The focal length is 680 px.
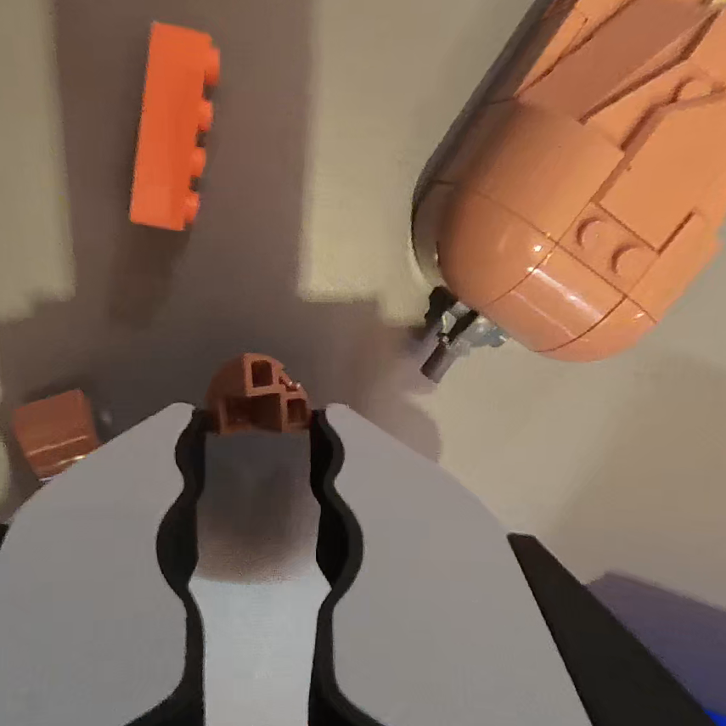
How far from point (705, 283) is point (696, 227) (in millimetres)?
45

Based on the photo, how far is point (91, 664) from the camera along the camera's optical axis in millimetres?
67

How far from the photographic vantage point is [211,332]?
0.150 meters

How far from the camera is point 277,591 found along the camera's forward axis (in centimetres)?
17.1

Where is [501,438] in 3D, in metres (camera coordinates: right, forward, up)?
(0.032, 0.170, -0.020)

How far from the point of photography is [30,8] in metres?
0.128

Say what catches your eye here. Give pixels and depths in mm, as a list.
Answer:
- orange brick [176, 126]: 124 mm
- small brown brick [53, 427]: 140 mm

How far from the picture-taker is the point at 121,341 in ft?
0.482

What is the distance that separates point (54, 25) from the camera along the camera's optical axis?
13.0 cm

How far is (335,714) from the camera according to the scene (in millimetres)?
67

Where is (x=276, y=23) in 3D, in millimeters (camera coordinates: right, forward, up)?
(-18, 137, 62)

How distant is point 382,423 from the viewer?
0.537 ft
